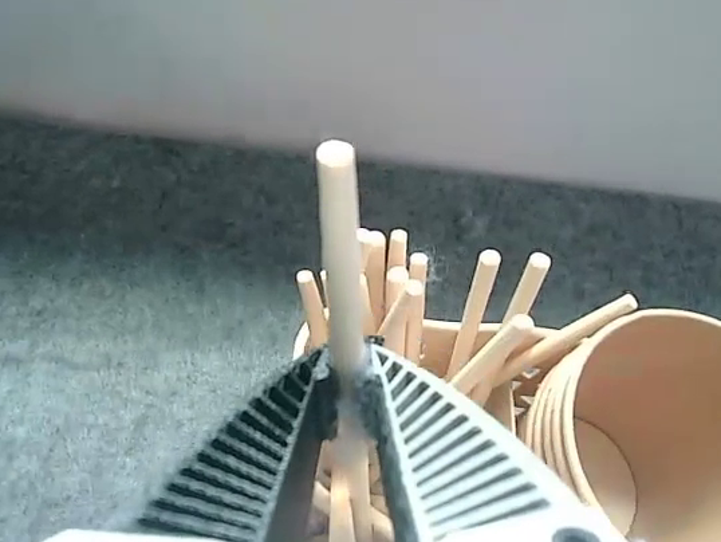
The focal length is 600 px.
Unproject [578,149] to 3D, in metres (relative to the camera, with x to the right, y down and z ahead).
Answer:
(0.146, -0.081, 0.403)

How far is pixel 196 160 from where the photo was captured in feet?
1.271

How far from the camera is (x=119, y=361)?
0.319m

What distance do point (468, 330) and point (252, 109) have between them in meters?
0.241

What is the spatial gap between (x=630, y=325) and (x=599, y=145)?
0.256 meters

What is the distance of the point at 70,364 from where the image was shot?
1.030ft

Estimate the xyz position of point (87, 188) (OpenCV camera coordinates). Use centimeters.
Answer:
(-16.2, -4.9, 36.4)

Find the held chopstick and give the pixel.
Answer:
(337,246)

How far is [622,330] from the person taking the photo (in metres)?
0.178

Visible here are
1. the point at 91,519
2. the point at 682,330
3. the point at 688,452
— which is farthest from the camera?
the point at 91,519

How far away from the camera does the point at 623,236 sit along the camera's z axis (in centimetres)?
42.1

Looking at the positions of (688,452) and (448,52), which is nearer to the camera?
(688,452)

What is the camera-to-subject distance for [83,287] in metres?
0.335

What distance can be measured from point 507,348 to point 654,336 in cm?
4.5

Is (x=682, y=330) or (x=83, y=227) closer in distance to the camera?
(x=682, y=330)

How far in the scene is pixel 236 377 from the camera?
0.326 m

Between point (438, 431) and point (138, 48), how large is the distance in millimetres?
307

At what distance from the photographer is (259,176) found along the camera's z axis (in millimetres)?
391
